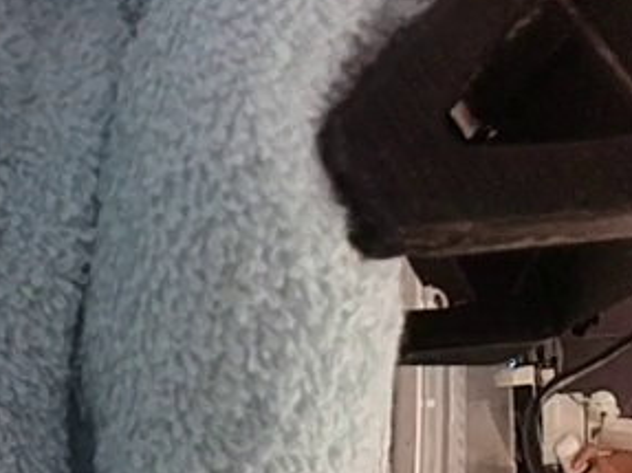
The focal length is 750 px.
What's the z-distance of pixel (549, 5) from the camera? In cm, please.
10 cm
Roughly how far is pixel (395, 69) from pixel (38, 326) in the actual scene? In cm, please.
5 cm
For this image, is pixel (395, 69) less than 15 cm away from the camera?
yes
